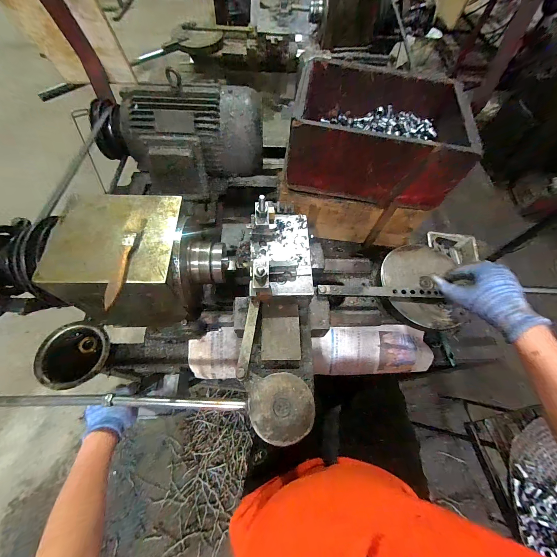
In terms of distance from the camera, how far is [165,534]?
0.996m

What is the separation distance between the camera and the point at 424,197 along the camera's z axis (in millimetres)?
559

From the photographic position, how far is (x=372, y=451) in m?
0.545

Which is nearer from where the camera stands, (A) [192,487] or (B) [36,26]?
(B) [36,26]

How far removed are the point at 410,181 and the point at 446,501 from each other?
129.6cm

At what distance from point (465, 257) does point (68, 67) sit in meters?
1.162

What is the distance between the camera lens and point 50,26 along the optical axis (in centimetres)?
59.6

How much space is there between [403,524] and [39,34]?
3.603ft

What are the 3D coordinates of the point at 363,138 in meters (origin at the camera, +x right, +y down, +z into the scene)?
(0.162, -0.268, 0.503)

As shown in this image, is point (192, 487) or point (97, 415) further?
point (192, 487)

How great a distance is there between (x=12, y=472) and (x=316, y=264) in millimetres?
1487

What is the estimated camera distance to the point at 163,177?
571 millimetres

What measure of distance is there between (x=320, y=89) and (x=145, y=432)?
4.550 feet

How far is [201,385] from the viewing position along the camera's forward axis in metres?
1.206

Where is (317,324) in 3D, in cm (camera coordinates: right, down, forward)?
(7.4, 8.7, 49.9)

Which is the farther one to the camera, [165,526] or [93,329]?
[165,526]

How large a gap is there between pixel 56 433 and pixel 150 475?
1.694ft

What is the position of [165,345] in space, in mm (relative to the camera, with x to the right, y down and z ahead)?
(-265, 155, 614)

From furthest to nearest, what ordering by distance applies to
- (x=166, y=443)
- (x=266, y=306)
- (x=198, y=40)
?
(x=166, y=443) → (x=198, y=40) → (x=266, y=306)

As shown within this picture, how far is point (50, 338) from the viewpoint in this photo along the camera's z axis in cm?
54.9

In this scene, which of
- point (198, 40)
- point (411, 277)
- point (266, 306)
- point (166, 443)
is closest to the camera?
point (266, 306)

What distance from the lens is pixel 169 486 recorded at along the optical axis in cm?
106.1

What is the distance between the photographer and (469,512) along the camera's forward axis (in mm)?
1044
